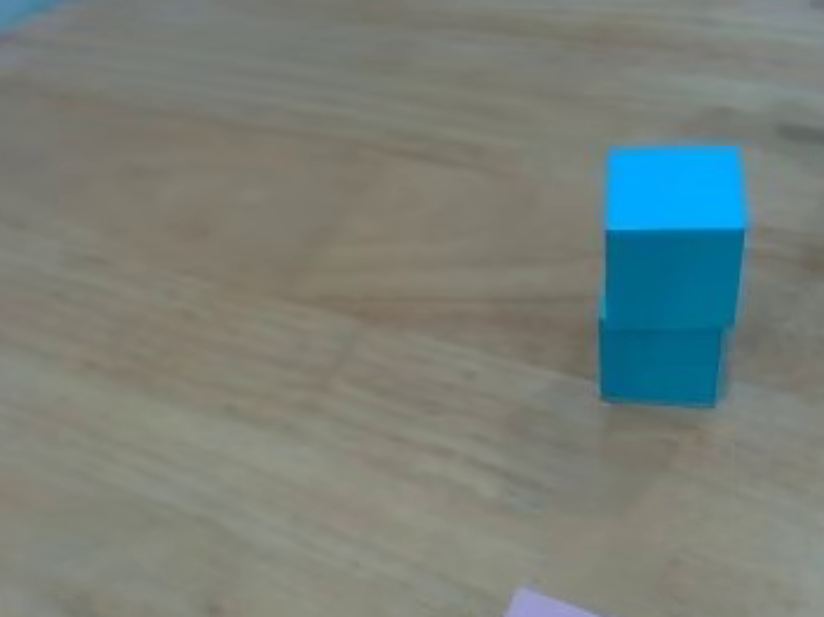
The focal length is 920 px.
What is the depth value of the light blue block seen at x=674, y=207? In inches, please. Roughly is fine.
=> Somewhere near 8 inches.
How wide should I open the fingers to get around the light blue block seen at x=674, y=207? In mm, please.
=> I'd say 29 millimetres.
